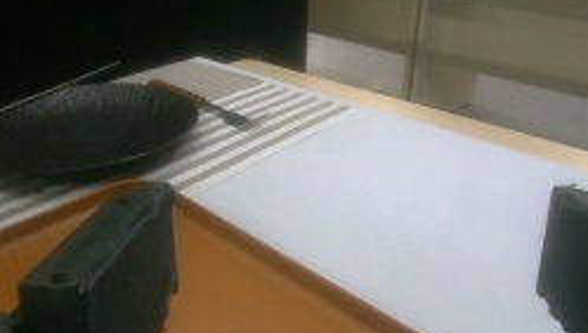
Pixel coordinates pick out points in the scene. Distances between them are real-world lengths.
Quick check: how far is the spot at pixel (60,315) from the spot at pixel (272,315)? -> 25.7 cm
Tell me whether the spot at pixel (492,145) is closer to the camera than the spot at pixel (487,62). -> Yes
Camera distance of the spot at pixel (60,315)? -> 6.1 cm
